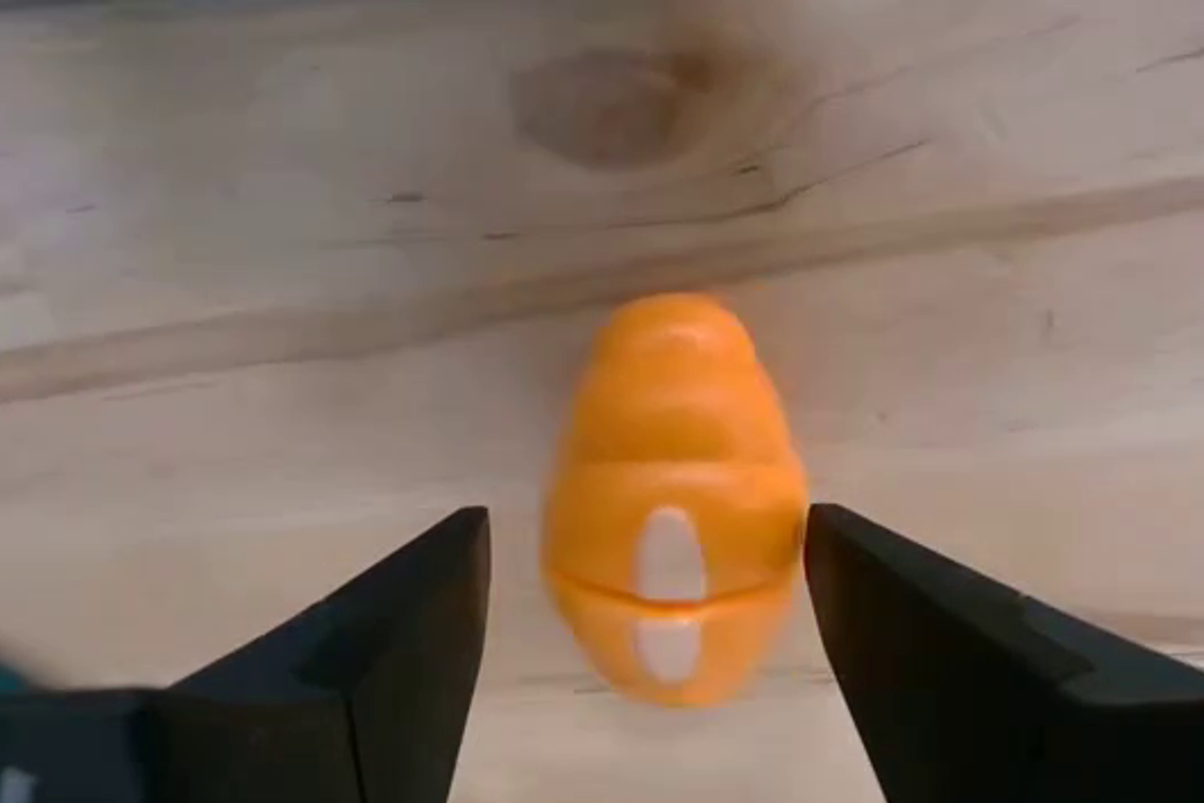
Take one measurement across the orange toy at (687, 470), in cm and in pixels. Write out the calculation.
Physical size ≈ 6.1 cm
Edges: (633, 694), (726, 311)
Size in the image = √((726 - 633)² + (694 - 311)²) = 394 px
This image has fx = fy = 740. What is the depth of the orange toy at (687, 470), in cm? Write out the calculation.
Distance = focal length · physical size / size in the image = 740 · 6.1 / 394 = 11.5 cm
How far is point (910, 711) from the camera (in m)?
0.078
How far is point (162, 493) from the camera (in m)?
0.147
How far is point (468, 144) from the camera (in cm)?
11.2
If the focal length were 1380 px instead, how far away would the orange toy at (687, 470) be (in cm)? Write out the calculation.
Distance = focal length · physical size / size in the image = 1380 · 6.1 / 394 = 21.4 cm
